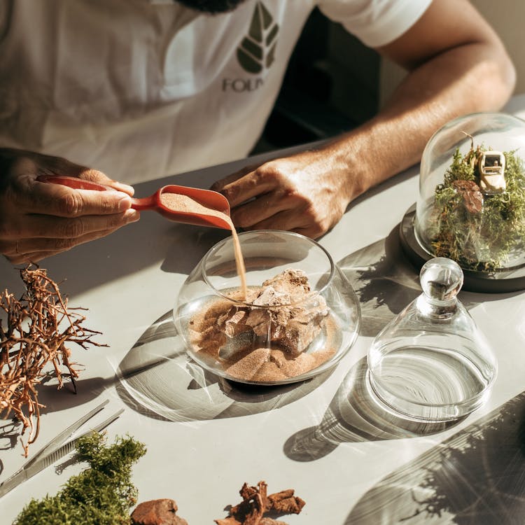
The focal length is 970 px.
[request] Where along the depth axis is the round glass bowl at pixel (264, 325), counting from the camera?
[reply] 85.4 centimetres
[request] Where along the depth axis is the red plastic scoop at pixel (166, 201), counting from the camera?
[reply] 92.7 centimetres
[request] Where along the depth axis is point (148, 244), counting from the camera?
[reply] 103.3 centimetres
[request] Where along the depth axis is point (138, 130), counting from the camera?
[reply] 131.2 centimetres
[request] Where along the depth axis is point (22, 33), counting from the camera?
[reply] 118.1 centimetres
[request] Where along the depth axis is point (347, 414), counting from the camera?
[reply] 84.8 centimetres
